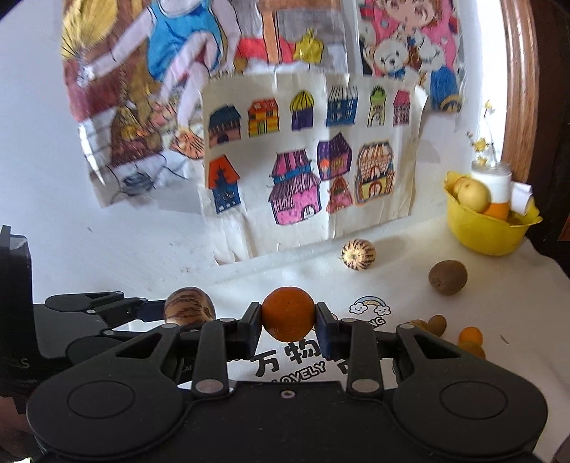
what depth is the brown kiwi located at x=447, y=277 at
The camera is 33.0cm from the brown kiwi located at x=447, y=277.
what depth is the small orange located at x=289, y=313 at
The camera is 13.2cm from the small orange located at x=289, y=313.
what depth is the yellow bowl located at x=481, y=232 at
The camera is 36.3cm from the yellow bowl located at x=481, y=232.
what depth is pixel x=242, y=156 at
The camera is 33.1cm from pixel x=242, y=156.
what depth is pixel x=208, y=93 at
The camera is 25.8cm from pixel x=208, y=93.
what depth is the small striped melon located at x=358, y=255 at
The camera is 39.4cm from the small striped melon located at x=358, y=255.
